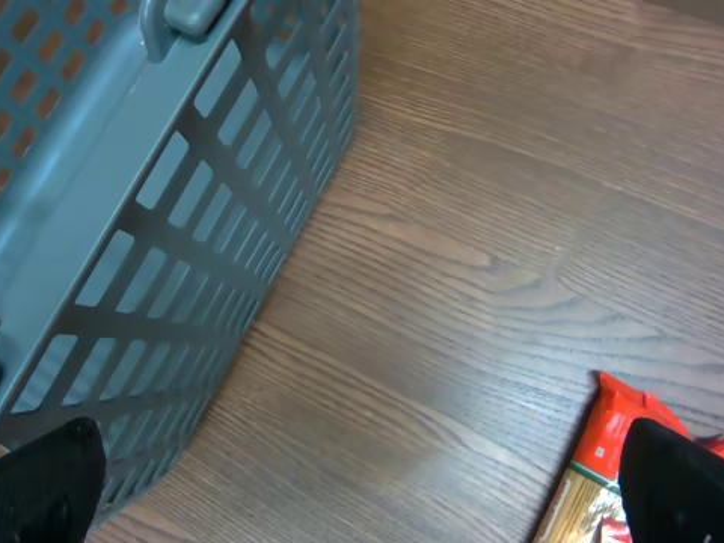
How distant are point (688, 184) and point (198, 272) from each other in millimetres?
364

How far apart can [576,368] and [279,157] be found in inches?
10.17

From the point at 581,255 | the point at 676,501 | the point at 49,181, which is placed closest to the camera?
the point at 676,501

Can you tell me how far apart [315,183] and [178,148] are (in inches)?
6.96

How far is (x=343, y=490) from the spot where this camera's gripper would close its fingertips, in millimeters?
288

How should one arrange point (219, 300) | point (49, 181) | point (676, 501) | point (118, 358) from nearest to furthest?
point (676, 501) < point (118, 358) < point (219, 300) < point (49, 181)

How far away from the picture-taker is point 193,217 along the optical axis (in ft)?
0.61

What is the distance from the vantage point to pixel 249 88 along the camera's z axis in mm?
187

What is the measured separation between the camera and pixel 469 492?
0.34 metres

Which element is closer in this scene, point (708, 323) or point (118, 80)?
point (708, 323)

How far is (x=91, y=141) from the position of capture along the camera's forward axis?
0.40 meters

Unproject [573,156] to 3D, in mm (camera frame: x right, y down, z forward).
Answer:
(167, -91, 388)

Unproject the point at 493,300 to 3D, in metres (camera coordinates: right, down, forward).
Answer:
(0.099, 0.022, 0.370)

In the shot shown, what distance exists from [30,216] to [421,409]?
34.8 centimetres

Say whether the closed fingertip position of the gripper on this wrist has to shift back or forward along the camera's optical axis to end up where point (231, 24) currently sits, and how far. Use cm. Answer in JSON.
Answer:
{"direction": "forward", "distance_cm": 2.8}

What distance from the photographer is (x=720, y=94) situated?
38.6 centimetres

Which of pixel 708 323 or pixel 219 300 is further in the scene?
pixel 708 323

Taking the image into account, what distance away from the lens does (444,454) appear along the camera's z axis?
352 millimetres

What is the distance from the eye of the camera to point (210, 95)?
0.17 m

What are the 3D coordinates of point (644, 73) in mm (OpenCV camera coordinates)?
(229, -161, 396)

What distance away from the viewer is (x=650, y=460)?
3.18 inches

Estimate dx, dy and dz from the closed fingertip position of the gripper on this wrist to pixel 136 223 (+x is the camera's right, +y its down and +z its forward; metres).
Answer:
(-0.069, -0.049, 0.058)

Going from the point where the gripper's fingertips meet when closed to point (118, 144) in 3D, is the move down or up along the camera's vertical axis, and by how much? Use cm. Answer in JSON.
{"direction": "up", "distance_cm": 6.5}

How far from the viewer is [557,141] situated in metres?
0.39

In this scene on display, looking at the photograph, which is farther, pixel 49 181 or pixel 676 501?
pixel 49 181

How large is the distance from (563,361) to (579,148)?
0.17m

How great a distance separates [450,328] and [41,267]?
0.974 ft
